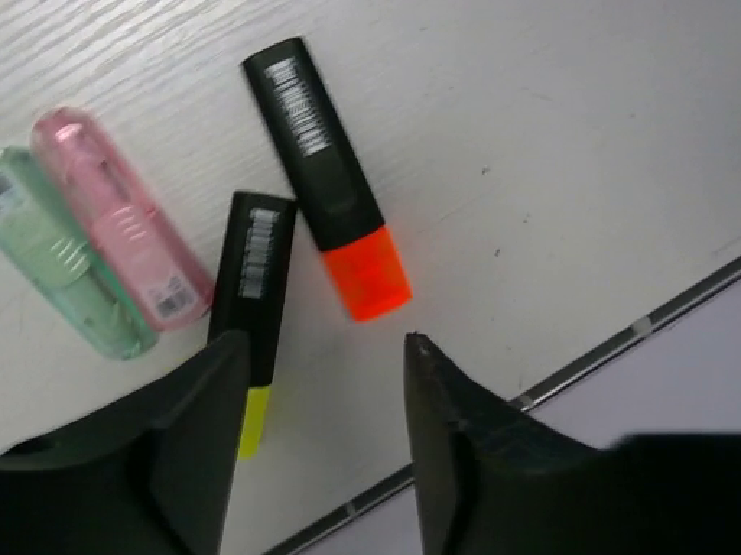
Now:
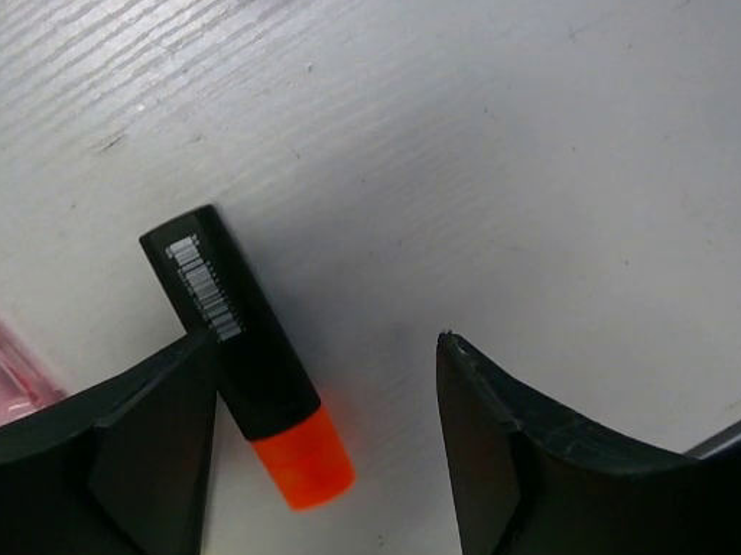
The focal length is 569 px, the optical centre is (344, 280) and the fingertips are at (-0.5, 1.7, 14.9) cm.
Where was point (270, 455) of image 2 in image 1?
[337, 267]
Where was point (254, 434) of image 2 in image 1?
[325, 245]
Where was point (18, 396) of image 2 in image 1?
[127, 204]
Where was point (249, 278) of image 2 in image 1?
[329, 103]
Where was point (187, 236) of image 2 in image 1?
[286, 58]
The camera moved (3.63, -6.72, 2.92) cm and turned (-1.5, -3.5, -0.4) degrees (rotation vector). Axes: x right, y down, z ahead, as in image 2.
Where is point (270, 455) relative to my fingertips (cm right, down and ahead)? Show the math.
Same point in image 1: (337, 267)
Lens distortion: small
Without the rotation = (337, 267) rotated by (1.5, 3.5, 0.4) degrees = (372, 252)
Shift in y = 252 - 455 = -203 px
Pixels from centre = 252 - 280 = -28 px
Depth = (focal length · move down - pixels from centre · move ahead) / shift = (569 · (-6.72) - (-28) · 2.92) / (-203) = (-3823.68 - (-81.76)) / (-203) = -3741.92 / (-203) = 18.4 cm
Right of the camera = (x - centre x) · depth / focal length = (270 - 344) · 18.4 / 569 = -2.4 cm
Down from the camera = (y - centre y) · depth / focal length = (455 - 280) · 18.4 / 569 = 5.7 cm
From the fingertips = (right, down, depth) - fingertips = (-2.4, 5.7, 18.4) - (-0.5, 1.7, 14.9) = (-1.9, 4.0, 3.5) cm
Is that point where the fingertips would close? no
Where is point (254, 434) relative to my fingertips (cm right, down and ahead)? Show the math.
Same point in image 1: (325, 245)
Lens distortion: small
Without the rotation = (325, 245) rotated by (1.5, 3.5, 0.4) degrees = (360, 230)
Shift in y = 230 - 434 = -204 px
Pixels from centre = 230 - 280 = -50 px
Depth = (focal length · move down - pixels from centre · move ahead) / shift = (569 · (-6.72) - (-50) · 2.92) / (-204) = (-3823.68 - (-146)) / (-204) = -3677.68 / (-204) = 18.0 cm
Right of the camera = (x - centre x) · depth / focal length = (254 - 344) · 18.0 / 569 = -2.8 cm
Down from the camera = (y - centre y) · depth / focal length = (434 - 280) · 18.0 / 569 = 4.9 cm
From the fingertips = (right, down, depth) - fingertips = (-2.8, 4.9, 18.0) - (-0.5, 1.7, 14.9) = (-2.3, 3.2, 3.1) cm
Is that point where the fingertips would close? no
